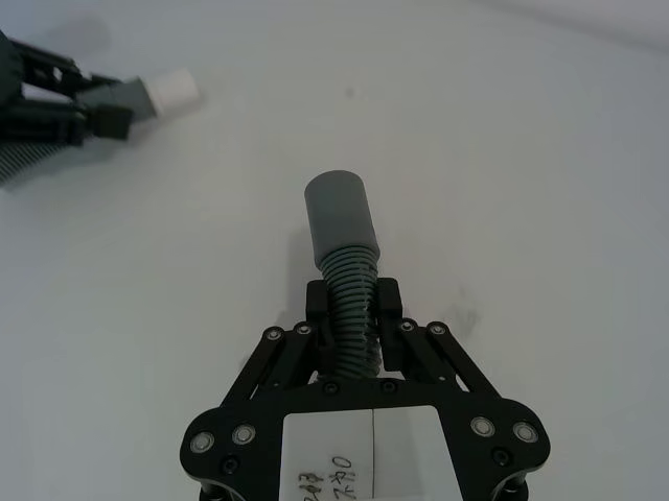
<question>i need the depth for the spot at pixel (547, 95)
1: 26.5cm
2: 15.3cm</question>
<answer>1</answer>
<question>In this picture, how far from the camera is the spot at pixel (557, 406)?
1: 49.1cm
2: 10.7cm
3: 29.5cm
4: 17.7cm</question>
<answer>4</answer>
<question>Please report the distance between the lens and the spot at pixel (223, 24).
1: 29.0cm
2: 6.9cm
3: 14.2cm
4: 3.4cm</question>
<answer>1</answer>
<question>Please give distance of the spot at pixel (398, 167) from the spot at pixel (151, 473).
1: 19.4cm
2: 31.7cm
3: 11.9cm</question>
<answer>1</answer>
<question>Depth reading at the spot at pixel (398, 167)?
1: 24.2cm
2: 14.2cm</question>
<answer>1</answer>
